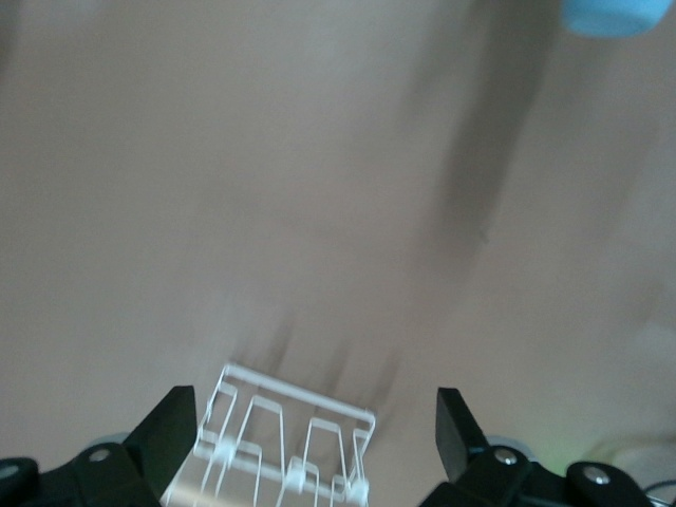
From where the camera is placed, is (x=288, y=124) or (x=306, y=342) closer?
(x=288, y=124)

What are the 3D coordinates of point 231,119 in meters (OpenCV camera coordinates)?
(-0.142, -0.179, 0.529)

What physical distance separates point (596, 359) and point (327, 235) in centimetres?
44.0

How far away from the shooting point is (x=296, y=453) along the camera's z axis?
59.0cm

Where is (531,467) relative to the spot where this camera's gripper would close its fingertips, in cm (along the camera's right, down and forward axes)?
(5.8, -1.0, -6.2)

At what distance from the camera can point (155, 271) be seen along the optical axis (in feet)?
1.79

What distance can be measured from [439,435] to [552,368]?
0.55 metres

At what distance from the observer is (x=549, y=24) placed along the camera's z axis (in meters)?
0.54

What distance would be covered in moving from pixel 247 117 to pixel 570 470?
52.1 cm

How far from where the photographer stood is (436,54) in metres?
0.54

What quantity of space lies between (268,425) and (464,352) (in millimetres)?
299

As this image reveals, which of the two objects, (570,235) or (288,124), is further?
(570,235)

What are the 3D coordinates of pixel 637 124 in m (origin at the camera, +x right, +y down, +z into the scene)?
(0.412, -0.187, 0.565)

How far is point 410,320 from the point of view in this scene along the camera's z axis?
578 millimetres

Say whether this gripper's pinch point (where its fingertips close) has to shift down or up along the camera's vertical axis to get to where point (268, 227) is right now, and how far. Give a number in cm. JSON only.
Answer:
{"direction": "up", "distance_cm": 10.3}

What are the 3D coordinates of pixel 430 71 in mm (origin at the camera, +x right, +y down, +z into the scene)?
(118, -247, 538)

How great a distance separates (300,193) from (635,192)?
0.47m

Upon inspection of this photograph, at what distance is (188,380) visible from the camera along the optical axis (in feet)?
1.86

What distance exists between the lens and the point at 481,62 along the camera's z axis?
1.773 ft

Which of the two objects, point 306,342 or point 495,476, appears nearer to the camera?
point 495,476

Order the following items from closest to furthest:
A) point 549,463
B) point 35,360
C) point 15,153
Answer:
point 15,153 → point 35,360 → point 549,463

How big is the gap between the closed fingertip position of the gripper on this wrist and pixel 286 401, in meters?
0.44

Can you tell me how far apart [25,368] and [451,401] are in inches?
24.91

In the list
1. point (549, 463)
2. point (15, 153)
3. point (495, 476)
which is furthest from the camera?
point (549, 463)

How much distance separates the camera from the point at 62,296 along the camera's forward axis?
0.54 meters

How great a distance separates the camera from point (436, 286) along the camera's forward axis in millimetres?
574

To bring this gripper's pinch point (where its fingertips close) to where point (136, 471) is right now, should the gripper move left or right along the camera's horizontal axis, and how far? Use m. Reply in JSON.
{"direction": "left", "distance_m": 0.038}
